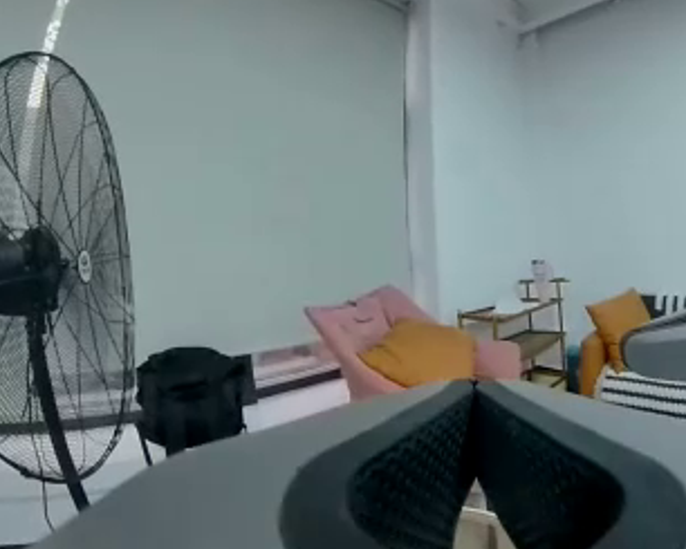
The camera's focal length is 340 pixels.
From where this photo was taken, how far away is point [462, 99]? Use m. 1.75 meters
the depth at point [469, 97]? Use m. 1.77 meters
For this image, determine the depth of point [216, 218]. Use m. 1.44 meters
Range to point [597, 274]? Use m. 1.80 meters
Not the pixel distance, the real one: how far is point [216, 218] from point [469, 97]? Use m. 1.54 meters
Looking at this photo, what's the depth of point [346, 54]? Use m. 1.61 meters
